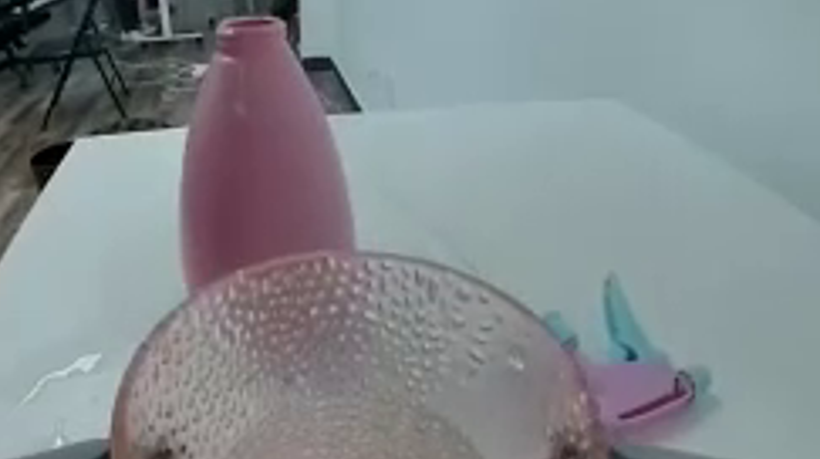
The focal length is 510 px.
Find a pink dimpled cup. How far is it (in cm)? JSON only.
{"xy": [359, 457], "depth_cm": 10.3}
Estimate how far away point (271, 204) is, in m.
0.204
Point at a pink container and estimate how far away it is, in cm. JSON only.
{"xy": [261, 170], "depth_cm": 20.0}
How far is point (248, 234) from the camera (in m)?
0.207
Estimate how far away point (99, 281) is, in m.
0.296
